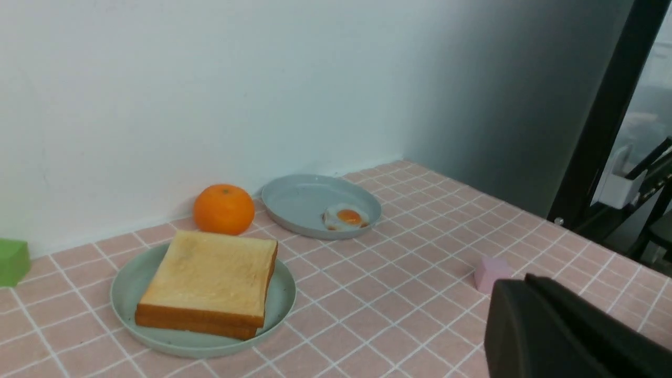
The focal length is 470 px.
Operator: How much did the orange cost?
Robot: I can't tell from a photo.
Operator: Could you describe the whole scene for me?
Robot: A pinkish tiled surface sits in front of a plain pale wall, with some food and small blocks spread over it. Bread slices are stacked on a greenish plate near an orange, and a grey pan holding a fried egg is behind them. Dark equipment shows along the right side.
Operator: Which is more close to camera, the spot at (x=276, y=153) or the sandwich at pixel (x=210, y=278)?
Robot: sandwich at pixel (x=210, y=278)
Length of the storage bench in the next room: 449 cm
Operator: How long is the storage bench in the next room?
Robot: The storage bench in the next room is 449 cm long.
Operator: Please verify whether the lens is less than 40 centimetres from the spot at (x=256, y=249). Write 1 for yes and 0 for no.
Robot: 0
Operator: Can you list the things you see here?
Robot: I see a sandwich on a plate, an orange, a grey pan with a fried egg, a green block and a small pink block on a tiled surface.
